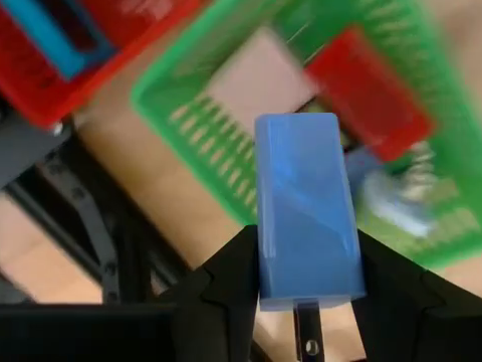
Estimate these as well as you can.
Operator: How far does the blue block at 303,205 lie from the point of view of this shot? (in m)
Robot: 0.087 meters
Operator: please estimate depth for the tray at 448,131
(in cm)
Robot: 14.3 centimeters
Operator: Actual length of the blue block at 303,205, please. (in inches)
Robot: 2.0 inches
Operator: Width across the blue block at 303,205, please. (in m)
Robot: 0.025 meters
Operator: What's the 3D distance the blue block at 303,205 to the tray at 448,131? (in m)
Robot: 0.094 meters
